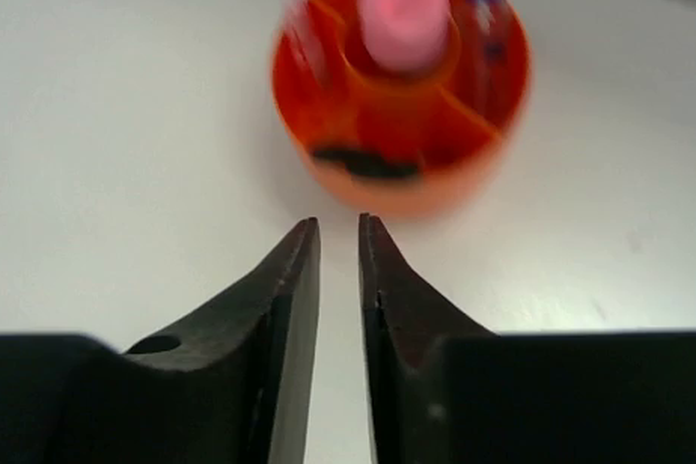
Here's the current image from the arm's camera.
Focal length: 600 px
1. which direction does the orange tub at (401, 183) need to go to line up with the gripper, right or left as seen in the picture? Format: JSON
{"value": "left"}
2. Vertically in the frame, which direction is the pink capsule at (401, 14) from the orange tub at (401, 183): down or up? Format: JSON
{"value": "up"}
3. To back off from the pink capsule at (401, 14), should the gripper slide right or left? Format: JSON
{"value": "left"}
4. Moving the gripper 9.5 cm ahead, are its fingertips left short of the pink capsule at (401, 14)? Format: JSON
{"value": true}
